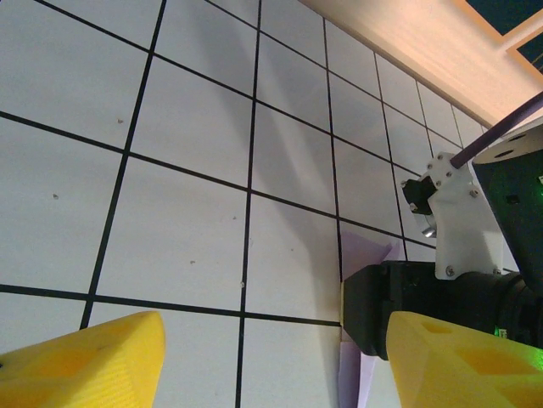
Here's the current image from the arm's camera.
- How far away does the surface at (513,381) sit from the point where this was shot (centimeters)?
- 5.9 centimeters
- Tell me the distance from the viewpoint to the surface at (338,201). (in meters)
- 0.340 meters
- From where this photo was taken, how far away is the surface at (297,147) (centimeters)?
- 33.4 centimeters
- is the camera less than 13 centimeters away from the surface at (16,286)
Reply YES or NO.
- NO
